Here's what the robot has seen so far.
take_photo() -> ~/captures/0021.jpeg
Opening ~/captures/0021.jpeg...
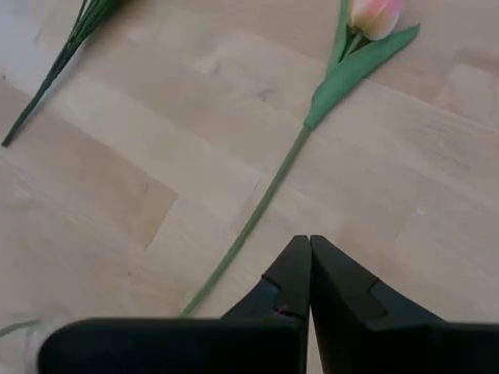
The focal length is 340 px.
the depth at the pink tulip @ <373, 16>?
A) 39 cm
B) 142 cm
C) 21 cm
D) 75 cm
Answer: C
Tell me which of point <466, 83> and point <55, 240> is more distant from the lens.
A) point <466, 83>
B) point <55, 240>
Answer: B
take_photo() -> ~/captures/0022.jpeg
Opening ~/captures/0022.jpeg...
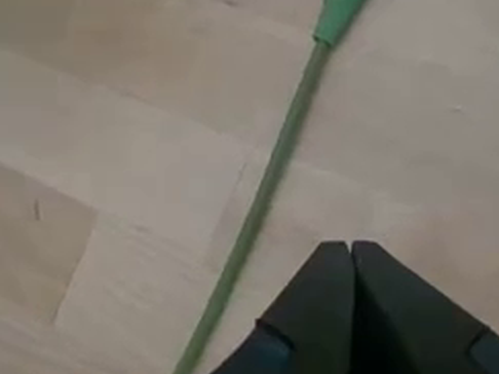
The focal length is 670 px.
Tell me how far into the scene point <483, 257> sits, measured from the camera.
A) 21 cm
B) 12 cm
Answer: A
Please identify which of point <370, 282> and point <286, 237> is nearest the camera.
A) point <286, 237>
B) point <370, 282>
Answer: B
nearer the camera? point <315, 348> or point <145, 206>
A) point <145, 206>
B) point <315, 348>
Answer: B
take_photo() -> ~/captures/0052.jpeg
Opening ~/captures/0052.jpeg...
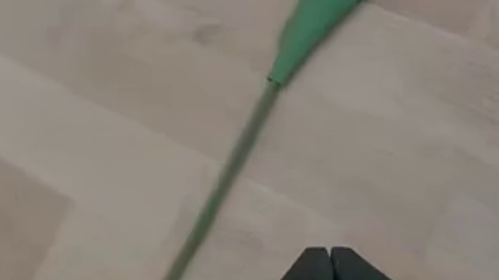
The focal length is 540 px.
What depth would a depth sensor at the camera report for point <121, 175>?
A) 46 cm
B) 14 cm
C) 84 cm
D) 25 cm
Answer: D
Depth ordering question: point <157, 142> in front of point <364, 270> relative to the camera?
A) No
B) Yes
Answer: A
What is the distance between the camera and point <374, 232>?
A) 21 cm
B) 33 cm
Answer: A
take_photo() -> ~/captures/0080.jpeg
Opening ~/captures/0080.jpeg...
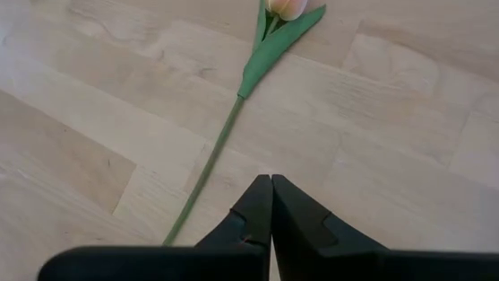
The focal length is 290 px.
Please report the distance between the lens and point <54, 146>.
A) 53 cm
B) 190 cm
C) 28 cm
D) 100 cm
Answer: C
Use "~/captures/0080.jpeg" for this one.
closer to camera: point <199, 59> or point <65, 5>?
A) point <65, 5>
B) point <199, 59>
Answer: B
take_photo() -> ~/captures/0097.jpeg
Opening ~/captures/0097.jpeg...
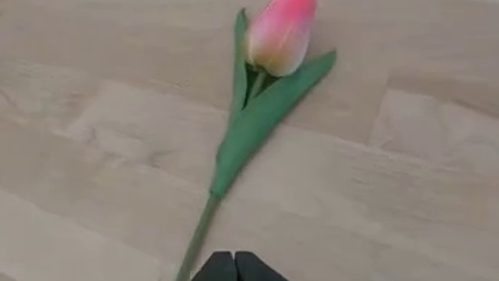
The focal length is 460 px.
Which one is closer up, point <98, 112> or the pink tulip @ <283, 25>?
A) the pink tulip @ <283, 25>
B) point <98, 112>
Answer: A
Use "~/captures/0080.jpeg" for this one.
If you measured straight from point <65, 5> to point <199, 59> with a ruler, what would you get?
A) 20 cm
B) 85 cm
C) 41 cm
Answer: A
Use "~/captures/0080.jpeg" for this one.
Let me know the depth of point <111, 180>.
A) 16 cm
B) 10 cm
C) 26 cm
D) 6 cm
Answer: C
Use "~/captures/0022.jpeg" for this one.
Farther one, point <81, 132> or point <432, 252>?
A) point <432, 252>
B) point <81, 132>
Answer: B
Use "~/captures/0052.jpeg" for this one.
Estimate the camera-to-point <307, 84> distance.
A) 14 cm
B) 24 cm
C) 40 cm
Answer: B
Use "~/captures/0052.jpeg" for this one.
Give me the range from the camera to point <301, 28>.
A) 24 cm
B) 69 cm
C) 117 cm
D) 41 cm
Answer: A
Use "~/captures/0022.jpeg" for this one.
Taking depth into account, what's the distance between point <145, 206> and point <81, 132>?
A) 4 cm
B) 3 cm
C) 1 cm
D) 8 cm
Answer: A
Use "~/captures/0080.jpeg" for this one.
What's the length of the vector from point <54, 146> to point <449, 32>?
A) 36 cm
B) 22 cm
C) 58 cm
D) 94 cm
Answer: A
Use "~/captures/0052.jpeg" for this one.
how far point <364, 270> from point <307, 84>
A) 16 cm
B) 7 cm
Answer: A
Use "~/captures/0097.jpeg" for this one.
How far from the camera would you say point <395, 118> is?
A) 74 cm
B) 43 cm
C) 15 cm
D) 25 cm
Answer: D
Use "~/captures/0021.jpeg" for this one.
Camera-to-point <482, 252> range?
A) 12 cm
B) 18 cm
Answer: B
